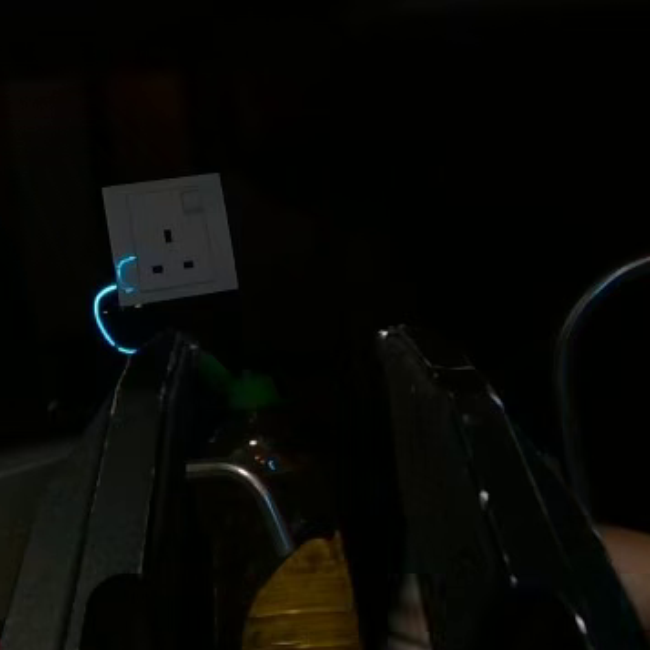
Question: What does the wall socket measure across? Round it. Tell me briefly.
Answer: I'd say 8 cm.

